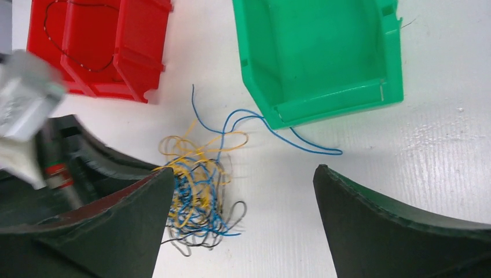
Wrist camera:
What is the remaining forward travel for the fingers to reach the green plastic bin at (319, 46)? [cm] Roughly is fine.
17 cm
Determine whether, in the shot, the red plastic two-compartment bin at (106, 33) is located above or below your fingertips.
above
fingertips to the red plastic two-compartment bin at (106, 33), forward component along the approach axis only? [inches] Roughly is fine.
12 in
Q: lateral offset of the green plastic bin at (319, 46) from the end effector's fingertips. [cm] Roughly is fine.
8 cm right
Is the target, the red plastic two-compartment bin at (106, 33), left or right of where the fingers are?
left
